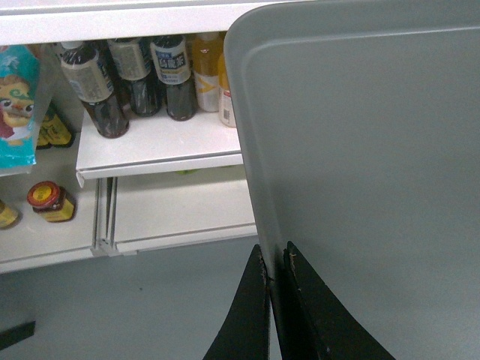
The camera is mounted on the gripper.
### Let me know whether the red-lidded jar located at (49, 199) exceeds 1 in in width.
[A] Yes
[B] No
[A] Yes

### Work out how long the red-lidded jar located at (49, 199) is.
[A] 7 in
[B] 2 in
[C] 5 in
[D] 3 in
[C] 5 in

### How far would I have to move to get from the pale shelf board located at (159, 144) to the white shelf board located at (163, 210) in a straight line?
[A] 19 in
[B] 36 in
[C] 6 in
[D] 11 in
[D] 11 in

